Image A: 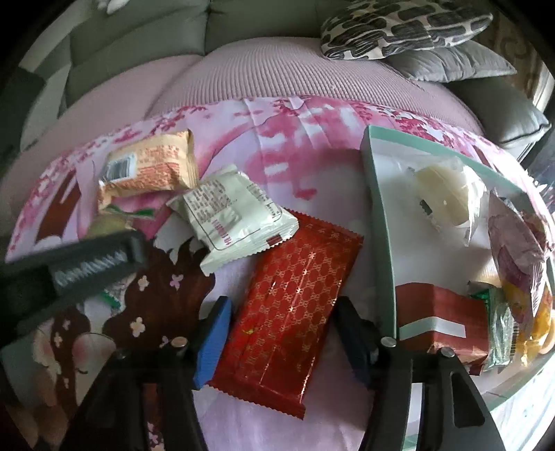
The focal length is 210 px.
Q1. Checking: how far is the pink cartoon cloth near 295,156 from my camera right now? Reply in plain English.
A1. Approximately 169 millimetres.

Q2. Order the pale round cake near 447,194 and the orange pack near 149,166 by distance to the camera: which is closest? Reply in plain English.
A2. The pale round cake is closest.

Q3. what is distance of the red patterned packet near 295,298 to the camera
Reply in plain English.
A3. Estimated at 111 millimetres.

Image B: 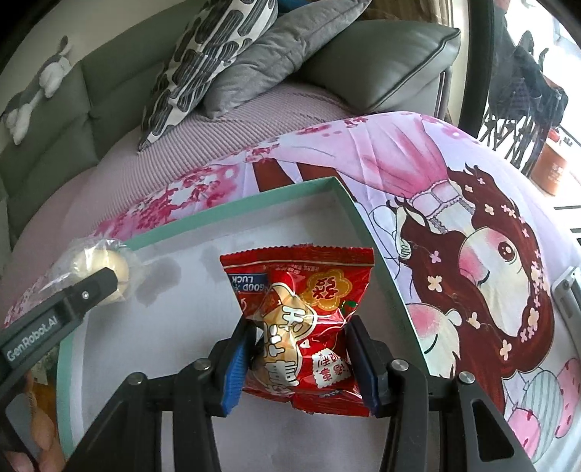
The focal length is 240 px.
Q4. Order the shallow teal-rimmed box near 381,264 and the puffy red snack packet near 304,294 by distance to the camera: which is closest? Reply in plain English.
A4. The nearer one is the puffy red snack packet.

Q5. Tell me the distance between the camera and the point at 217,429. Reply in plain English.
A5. Around 101 millimetres.

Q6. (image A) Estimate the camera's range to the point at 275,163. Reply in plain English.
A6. Roughly 166 millimetres from the viewpoint.

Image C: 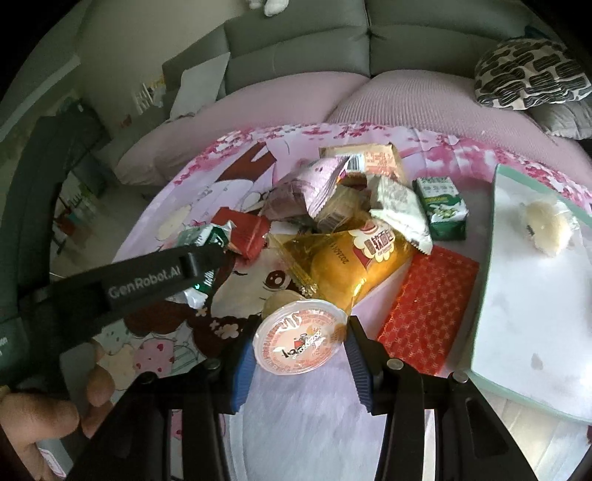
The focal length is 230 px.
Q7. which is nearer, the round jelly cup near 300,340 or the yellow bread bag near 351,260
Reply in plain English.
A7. The round jelly cup is closer.

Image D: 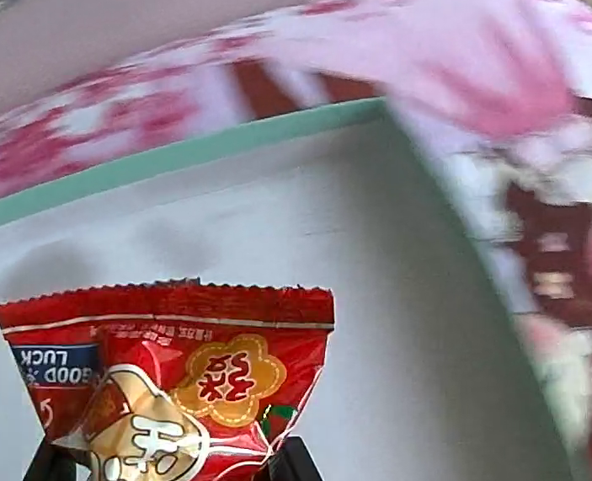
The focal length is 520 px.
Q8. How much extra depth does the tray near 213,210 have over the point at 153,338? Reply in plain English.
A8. The tray near 213,210 is 141 millimetres farther back.

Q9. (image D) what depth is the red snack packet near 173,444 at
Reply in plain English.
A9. Maybe 85 millimetres.

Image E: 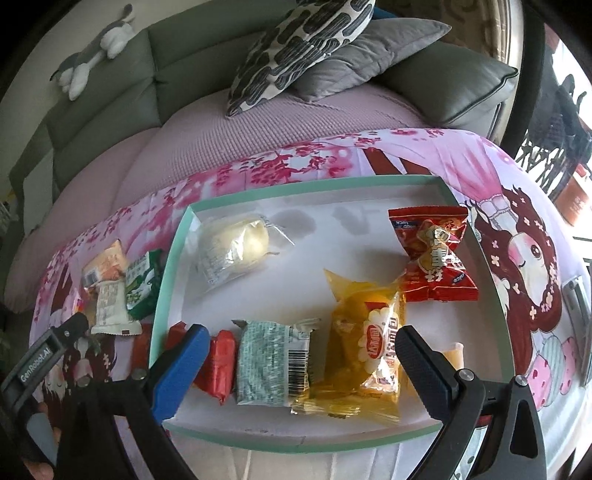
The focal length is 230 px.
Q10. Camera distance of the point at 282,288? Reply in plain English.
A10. 198 millimetres.

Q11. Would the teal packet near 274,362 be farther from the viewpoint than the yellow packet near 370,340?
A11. yes

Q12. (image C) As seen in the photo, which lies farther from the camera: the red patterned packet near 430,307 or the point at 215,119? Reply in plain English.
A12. The point at 215,119 lies farther out.

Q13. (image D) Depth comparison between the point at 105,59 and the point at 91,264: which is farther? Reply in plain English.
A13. The point at 105,59 is deeper.

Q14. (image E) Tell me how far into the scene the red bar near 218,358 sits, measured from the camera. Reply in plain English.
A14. Close to 138 millimetres.

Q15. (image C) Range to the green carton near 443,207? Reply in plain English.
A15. 165 millimetres.

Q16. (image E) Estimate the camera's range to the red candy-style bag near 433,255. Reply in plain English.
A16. About 147 millimetres from the camera.

